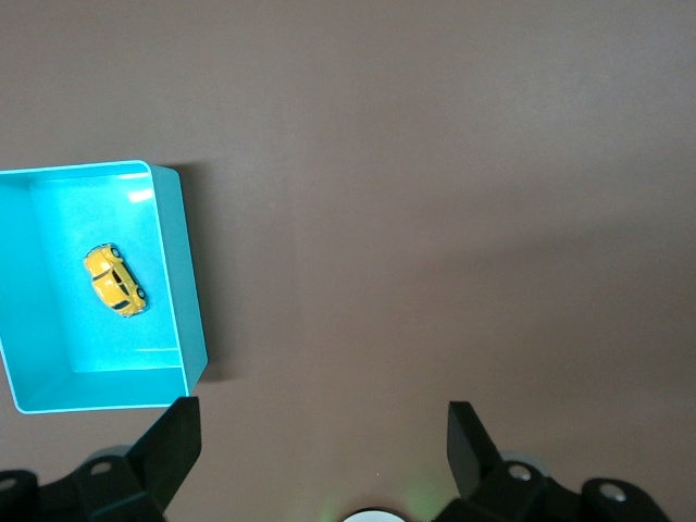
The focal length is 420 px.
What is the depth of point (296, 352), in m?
0.650
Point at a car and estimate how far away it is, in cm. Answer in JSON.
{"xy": [114, 283], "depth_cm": 59.6}
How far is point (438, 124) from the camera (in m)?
0.577
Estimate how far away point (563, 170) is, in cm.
58.6
